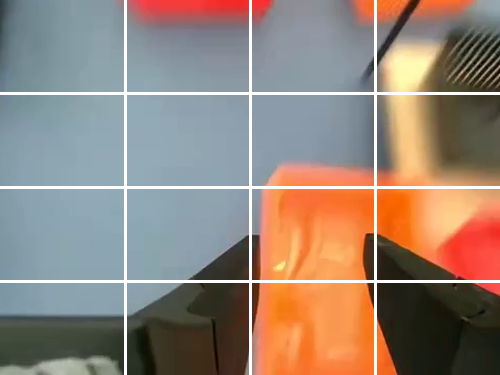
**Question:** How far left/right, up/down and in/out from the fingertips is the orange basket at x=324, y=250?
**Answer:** Right by 2.6cm, then down by 8.7cm, then forward by 14.1cm.

